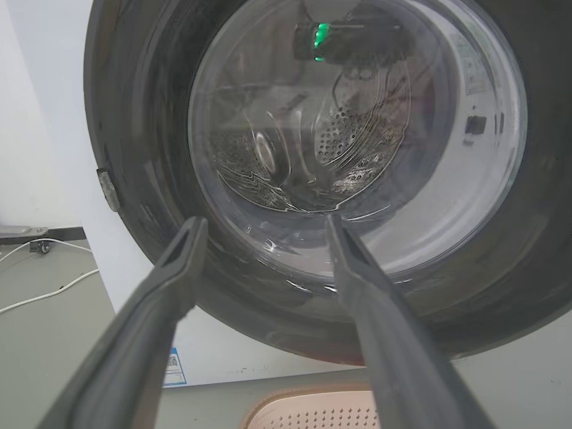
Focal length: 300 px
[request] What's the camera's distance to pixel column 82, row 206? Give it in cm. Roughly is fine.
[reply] about 35 centimetres
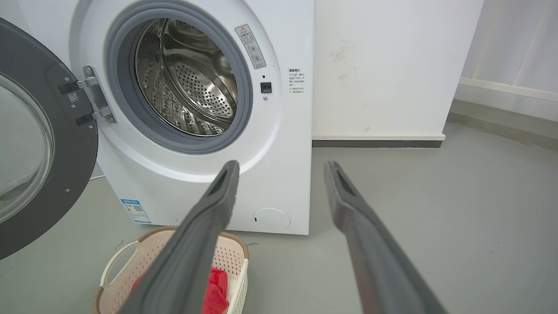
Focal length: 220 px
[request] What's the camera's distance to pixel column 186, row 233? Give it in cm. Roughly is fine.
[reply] about 7 centimetres
